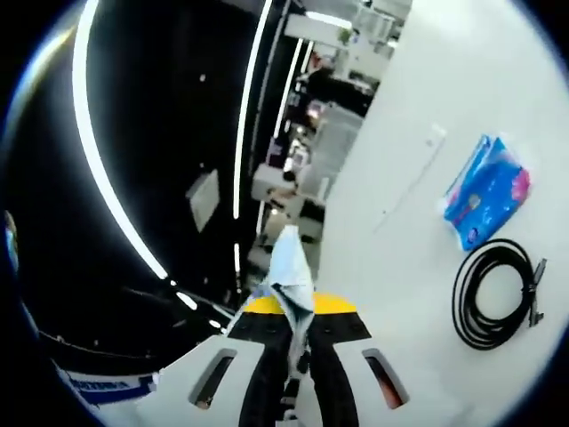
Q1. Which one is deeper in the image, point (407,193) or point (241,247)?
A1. point (241,247)

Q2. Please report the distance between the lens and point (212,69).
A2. 2.14 meters

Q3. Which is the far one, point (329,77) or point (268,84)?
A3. point (268,84)

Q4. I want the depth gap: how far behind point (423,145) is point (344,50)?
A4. 3.38 meters

